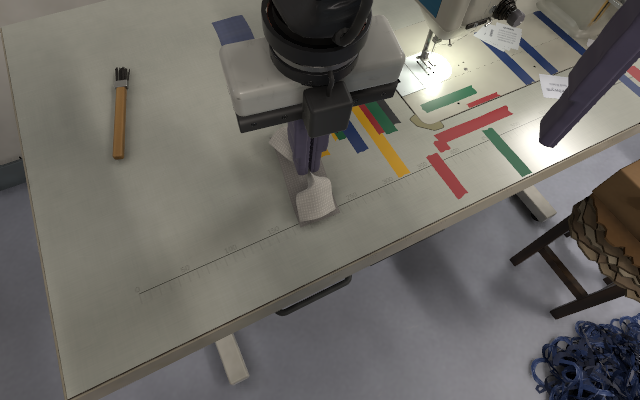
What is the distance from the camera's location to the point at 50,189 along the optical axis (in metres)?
0.441

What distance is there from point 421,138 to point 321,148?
0.172m

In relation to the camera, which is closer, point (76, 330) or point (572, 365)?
point (76, 330)

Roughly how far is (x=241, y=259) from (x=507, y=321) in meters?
1.013

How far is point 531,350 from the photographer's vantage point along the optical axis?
1.098m

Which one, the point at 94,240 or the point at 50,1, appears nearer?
the point at 94,240

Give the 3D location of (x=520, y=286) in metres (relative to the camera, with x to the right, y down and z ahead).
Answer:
(0.622, 0.268, 1.187)

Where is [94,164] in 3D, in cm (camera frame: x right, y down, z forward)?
(-27.1, -4.3, 45.9)

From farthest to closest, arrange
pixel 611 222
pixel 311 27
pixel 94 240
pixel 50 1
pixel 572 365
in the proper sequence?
pixel 572 365 > pixel 50 1 > pixel 611 222 > pixel 94 240 > pixel 311 27

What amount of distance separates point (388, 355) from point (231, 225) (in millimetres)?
824

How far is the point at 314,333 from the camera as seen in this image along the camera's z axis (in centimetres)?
110.2

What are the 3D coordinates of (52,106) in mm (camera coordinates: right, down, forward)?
(-349, -122, 500)

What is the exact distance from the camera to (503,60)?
1.856 feet

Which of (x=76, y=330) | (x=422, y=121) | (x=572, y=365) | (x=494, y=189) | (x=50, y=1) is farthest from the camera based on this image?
(x=572, y=365)

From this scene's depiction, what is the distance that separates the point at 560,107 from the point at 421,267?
1.000m

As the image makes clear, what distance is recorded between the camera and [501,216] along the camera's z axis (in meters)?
1.302

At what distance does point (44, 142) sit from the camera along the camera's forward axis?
472 millimetres

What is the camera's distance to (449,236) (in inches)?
49.63

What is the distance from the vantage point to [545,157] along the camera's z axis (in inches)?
19.11

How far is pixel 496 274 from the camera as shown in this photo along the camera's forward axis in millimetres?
1204

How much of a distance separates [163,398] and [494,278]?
1016 millimetres

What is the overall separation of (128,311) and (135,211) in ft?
0.368

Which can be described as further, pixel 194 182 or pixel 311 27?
pixel 194 182
